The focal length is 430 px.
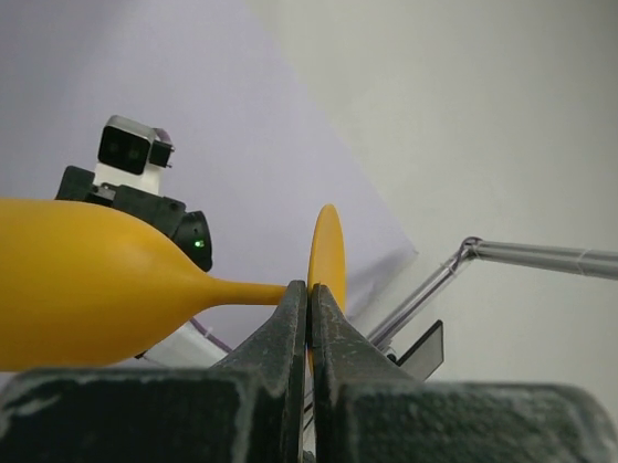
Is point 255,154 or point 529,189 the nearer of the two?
point 255,154

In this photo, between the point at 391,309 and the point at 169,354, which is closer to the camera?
the point at 169,354

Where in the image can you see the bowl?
(73,295)

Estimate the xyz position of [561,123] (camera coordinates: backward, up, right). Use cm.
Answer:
(-107.9, 27.4, 63.8)

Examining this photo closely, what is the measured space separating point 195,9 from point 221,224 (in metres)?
0.407

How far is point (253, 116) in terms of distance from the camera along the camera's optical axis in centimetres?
85.2

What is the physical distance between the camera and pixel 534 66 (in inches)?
40.99

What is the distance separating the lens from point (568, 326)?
1.138 m

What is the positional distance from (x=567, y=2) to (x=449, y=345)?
0.891 m

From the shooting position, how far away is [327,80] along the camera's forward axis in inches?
35.10

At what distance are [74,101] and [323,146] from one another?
1.537ft

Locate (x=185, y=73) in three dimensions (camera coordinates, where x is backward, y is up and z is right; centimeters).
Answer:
(-81.4, 29.6, -23.2)

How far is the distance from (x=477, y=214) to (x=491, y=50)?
385 millimetres

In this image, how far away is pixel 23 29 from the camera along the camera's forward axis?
75.3 centimetres

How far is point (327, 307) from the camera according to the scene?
12.1cm

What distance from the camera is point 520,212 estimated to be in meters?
1.061

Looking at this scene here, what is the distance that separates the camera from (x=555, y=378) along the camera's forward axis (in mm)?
1142
